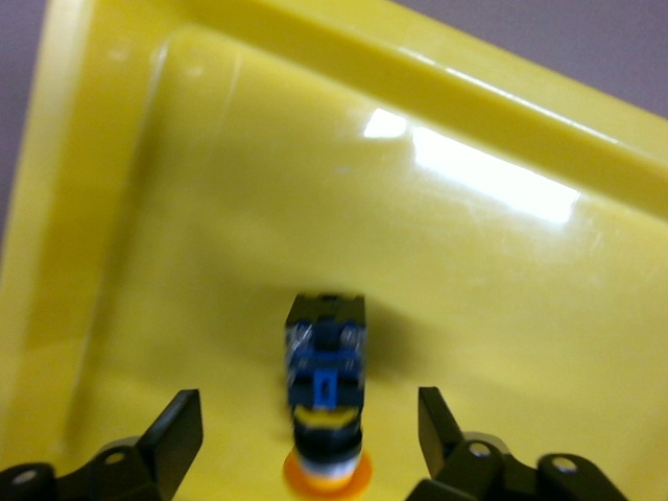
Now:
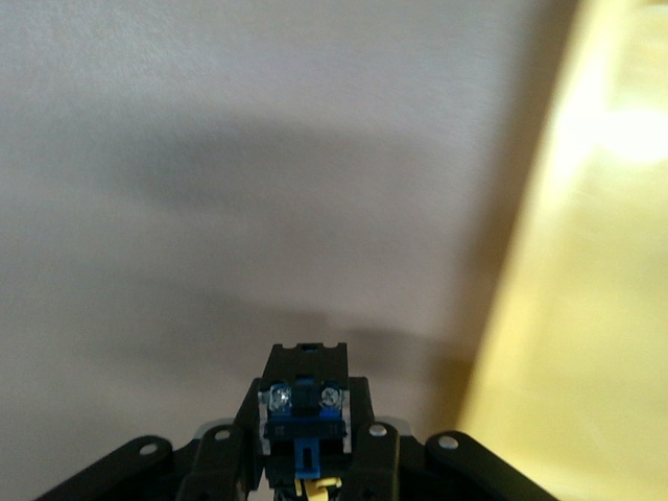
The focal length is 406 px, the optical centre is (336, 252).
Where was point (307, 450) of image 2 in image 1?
moved
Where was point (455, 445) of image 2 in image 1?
on the gripper
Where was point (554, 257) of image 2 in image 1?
[112, 244]
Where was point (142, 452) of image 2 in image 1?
on the gripper
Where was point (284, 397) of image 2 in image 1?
moved
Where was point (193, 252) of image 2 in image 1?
out of view
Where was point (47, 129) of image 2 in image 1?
out of view
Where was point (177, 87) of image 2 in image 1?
out of view
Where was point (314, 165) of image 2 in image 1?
out of view
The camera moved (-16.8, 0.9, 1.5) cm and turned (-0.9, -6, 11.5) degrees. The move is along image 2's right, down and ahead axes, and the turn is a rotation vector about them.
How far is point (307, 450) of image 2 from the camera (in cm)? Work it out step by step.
Match in image 1: it moved, so can't triangulate
Depth by eye ≈ 12.8 cm
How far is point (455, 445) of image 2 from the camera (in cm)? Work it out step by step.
Match in image 1: it moves with the camera, so can't triangulate
Depth by eye ≈ 10.6 cm
